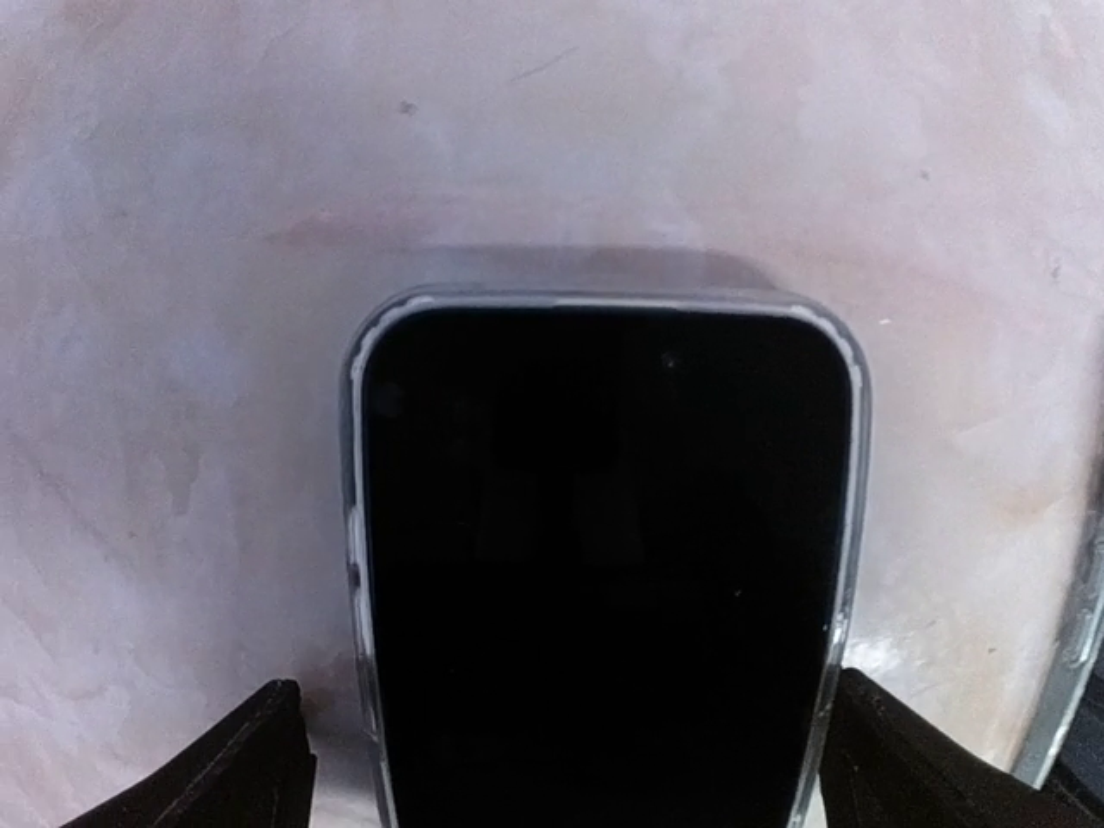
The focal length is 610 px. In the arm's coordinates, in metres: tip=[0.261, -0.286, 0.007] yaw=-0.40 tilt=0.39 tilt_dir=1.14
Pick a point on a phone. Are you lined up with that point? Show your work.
Phone: at (608, 490)
Spot straight below the gripper: (561, 716)
Offset right in the picture ~ 0.008 m
Offset up in the picture ~ 0.041 m
Picture right, in the arm's axes = (cos(yaw), sin(yaw)) = (cos(-0.40), sin(-0.40)) = (0.921, -0.389)
Picture up, in the arm's axes = (-sin(yaw), cos(yaw)) = (0.389, 0.921)
Move = offset right * picture right + offset up * picture up = 0.008 * (0.921, -0.389) + 0.041 * (0.389, 0.921) = (0.023, 0.035) m
New position = tip + move = (0.261, -0.286) + (0.023, 0.035) = (0.284, -0.251) m
Distance to move = sqrt(0.023**2 + 0.035**2) = 0.042 m
Lined up (within 0.02 m)? 0.042 >= 0.02, so no
